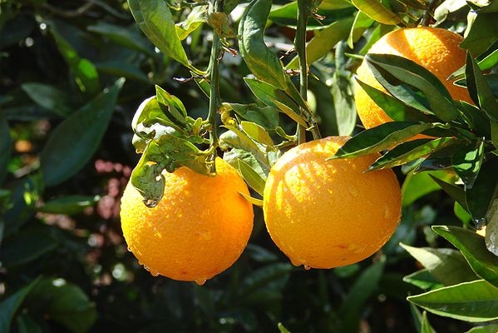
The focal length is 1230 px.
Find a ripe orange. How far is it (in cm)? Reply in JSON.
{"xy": [329, 205], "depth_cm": 61.4}
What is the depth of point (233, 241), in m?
0.652
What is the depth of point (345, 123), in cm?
76.6
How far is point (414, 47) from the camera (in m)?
0.653
